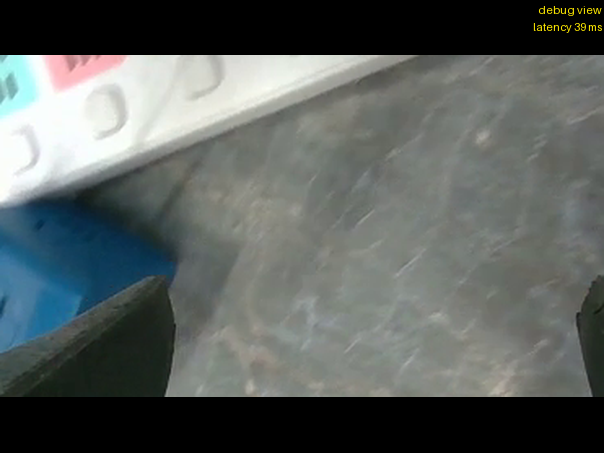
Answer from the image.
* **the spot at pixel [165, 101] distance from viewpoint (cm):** 25.9
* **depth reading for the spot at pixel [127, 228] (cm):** 30.7
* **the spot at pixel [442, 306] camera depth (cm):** 26.1
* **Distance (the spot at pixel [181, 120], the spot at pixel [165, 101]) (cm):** 0.9
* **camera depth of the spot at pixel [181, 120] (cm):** 25.8
